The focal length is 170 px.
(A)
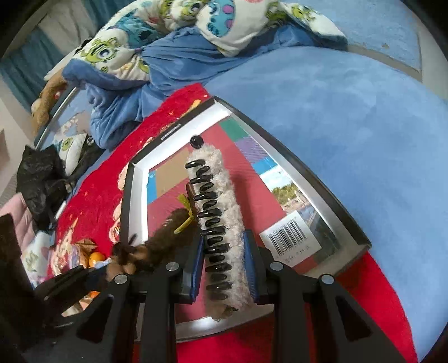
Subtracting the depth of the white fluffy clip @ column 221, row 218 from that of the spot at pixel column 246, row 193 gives 59 millimetres.
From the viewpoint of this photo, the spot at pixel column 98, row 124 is 583 millimetres away.
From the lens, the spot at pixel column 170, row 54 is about 519 millimetres away.
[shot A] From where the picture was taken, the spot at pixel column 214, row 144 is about 242 millimetres away.
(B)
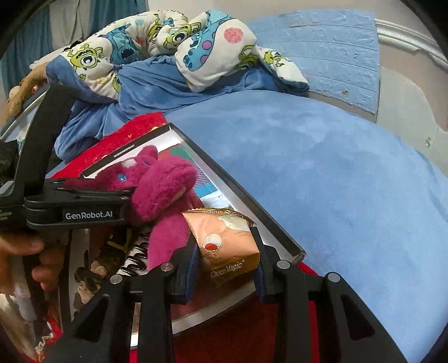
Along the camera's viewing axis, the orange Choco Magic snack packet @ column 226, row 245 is 87 millimetres out.
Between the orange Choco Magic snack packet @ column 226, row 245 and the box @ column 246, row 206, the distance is 58 millimetres.
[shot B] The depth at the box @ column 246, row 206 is 140 millimetres.
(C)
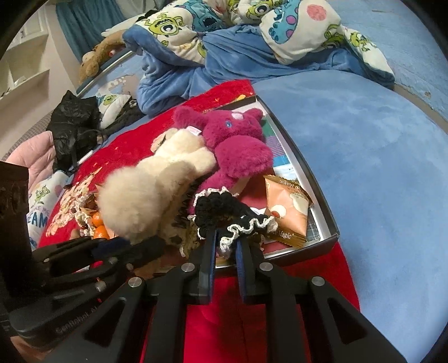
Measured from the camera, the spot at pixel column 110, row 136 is 899 millimetres away.
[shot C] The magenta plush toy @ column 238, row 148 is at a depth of 155 millimetres.
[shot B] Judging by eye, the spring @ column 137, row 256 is 133 millimetres from the camera.
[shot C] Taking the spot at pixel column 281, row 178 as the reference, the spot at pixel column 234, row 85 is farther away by 372 millimetres.
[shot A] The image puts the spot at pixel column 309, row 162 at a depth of 172 millimetres.
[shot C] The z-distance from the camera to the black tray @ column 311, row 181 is 143 millimetres.
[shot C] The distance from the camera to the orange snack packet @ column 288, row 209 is 125 millimetres.
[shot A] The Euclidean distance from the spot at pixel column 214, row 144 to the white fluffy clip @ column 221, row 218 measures 156 millimetres.
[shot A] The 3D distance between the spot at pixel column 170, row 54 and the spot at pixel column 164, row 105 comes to 265 millimetres.
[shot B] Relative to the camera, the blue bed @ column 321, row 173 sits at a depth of 199 millimetres.
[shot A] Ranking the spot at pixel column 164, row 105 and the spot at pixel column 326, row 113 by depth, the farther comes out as the spot at pixel column 164, row 105.
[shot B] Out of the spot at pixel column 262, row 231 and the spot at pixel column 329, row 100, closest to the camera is the spot at pixel column 262, row 231.
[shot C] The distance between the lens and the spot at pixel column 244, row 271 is 76 millimetres.
